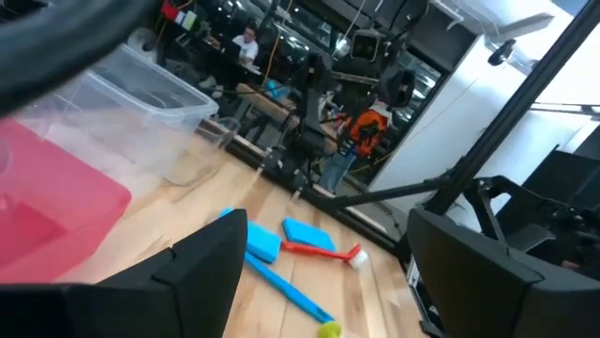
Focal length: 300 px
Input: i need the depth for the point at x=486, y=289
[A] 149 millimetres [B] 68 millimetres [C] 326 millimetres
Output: [B] 68 millimetres
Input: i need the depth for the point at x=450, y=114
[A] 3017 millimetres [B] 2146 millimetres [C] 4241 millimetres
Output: [C] 4241 millimetres
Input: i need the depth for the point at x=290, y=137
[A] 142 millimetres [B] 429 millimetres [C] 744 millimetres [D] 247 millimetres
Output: [C] 744 millimetres
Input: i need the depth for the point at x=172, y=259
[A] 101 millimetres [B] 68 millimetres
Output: [B] 68 millimetres
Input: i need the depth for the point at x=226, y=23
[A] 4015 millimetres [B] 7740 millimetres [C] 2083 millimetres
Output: [A] 4015 millimetres
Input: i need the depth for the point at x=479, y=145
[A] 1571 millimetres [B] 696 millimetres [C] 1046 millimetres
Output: [B] 696 millimetres
